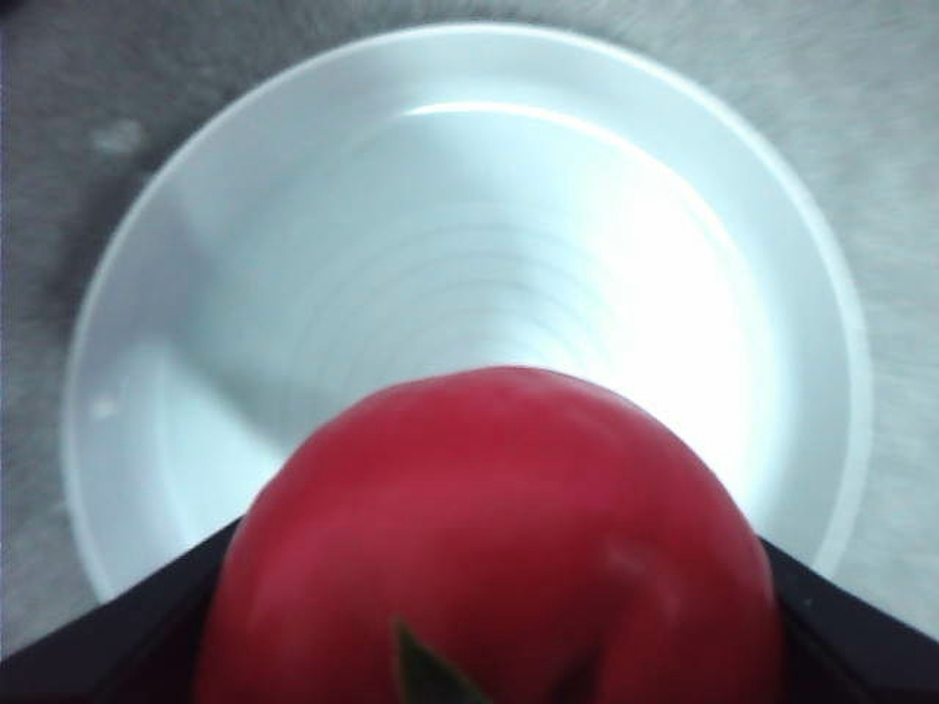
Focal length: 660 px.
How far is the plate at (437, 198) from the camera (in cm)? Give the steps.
True size: about 17.5 cm
Edge pixels: (79, 318), (853, 291)
Apparent size = sqrt((853 - 79)^2 + (318 - 291)^2) = 774 px
Depth = focal length * true size / apparent size = 660 * 17.5 / 774 = 14.9 cm
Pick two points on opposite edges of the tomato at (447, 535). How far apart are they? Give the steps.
True size: about 6.4 cm
Edge pixels: (235, 535), (753, 535)
Apparent size = 753 - 235 = 518 px
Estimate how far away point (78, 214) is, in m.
0.152
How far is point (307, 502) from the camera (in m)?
0.073
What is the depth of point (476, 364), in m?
0.166
